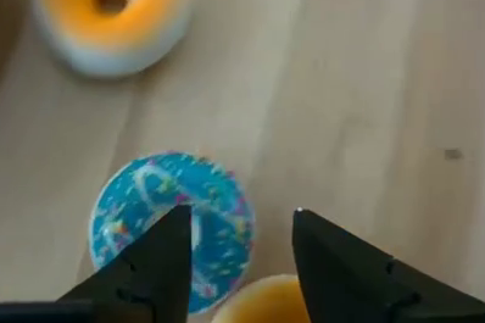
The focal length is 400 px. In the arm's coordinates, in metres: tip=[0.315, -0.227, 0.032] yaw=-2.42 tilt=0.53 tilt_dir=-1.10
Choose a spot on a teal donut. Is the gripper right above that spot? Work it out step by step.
Teal donut: at (222, 223)
Going straight down, the gripper lands at: (244, 226)
Error right in the picture ≈ -0.006 m
Error up in the picture ≈ 0.001 m
Picture right, in the arm's axes = (cos(yaw), sin(yaw)) = (cos(-2.42), sin(-2.42)) = (-0.751, -0.661)
Picture up, in the arm's axes = (-sin(yaw), cos(yaw)) = (0.661, -0.751)
Move = error right · picture right + error up · picture up = -0.006 · (-0.751, -0.661) + 0.001 · (0.661, -0.751) = (0.005, 0.003) m
New position = tip + move = (0.315, -0.227) + (0.005, 0.003) = (0.320, -0.224) m
Distance to move = √(0.005² + 0.003²) = 0.006 m
Lined up (within 0.02 m)? 0.006 < 0.02, so yes
